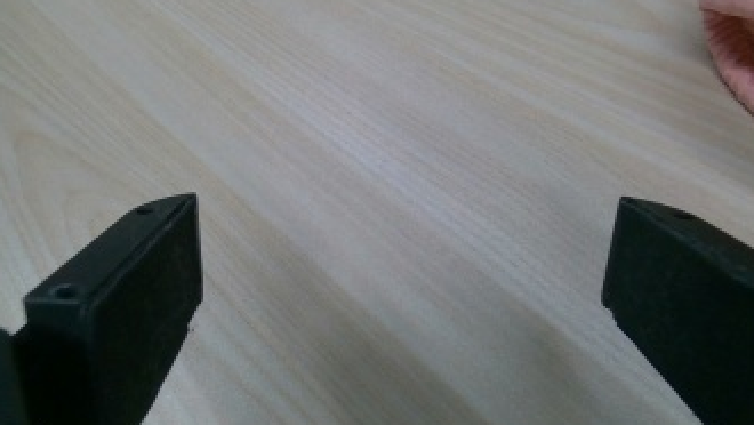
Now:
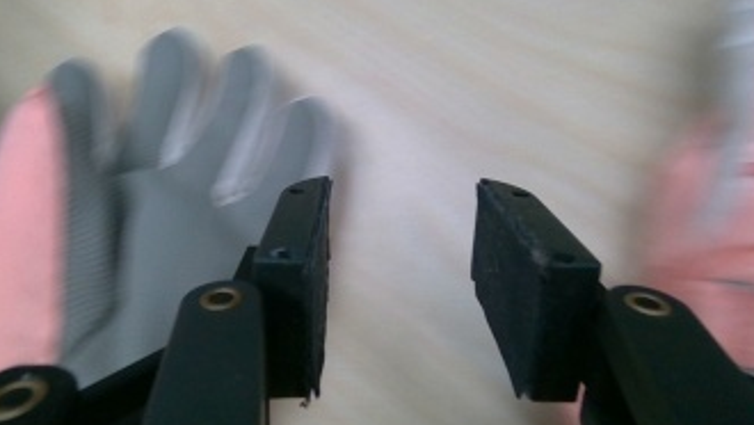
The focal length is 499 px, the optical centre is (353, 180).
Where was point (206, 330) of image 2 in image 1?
on the gripper
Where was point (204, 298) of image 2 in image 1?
on the gripper
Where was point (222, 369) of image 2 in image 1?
on the gripper
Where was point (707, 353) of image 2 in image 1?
on the gripper
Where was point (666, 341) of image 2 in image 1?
on the gripper
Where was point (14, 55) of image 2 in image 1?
out of view
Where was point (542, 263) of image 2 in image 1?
on the gripper
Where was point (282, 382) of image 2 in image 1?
on the gripper
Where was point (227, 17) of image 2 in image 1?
out of view
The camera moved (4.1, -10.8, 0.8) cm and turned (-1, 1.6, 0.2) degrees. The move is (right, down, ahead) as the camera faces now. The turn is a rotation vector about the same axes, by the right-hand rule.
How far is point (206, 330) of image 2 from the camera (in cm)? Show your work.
Same point in image 1: it moves with the camera, so can't triangulate
Depth ≈ 6.2 cm
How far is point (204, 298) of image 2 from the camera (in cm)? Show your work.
Same point in image 1: it moves with the camera, so can't triangulate
Depth ≈ 6.8 cm
